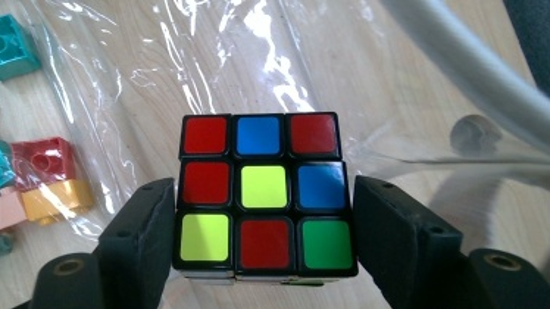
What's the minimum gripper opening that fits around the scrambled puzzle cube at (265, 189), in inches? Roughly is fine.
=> 2 inches
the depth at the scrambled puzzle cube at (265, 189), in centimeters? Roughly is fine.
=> 10 centimeters
